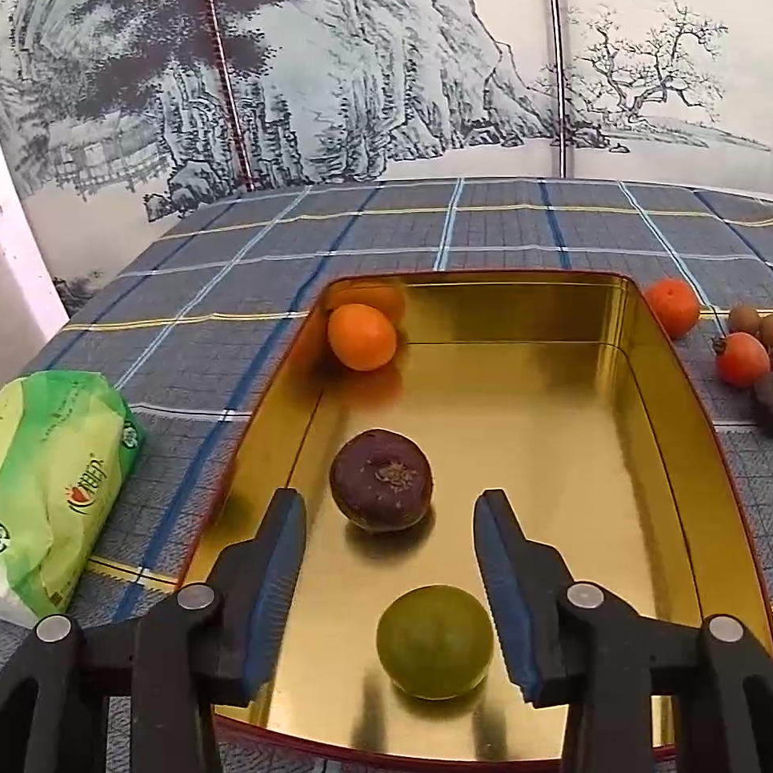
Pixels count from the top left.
<question>Could you tell me the width of the dark brown fruit at pixel (382, 477)?</question>
<answer>Around 4.0 cm across.</answer>
<question>So how far away from us is the green fruit at pixel (434, 643) in this picture?</question>
<answer>Roughly 12.6 cm.</answer>
<question>Tell me how far it is between the green fruit at pixel (434, 643) and the dark brown fruit at pixel (382, 477).</question>
<answer>Looks like 7.4 cm.</answer>
